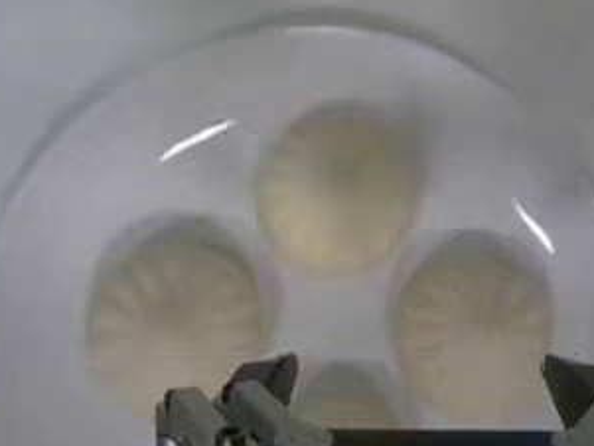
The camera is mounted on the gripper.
Q: How wide must the gripper open to fit around the bun at [336, 186], in centimeters?
A: 8.6
Q: Depth estimate for the bun at [336, 186], please. In centimeters, please.
A: 33.6
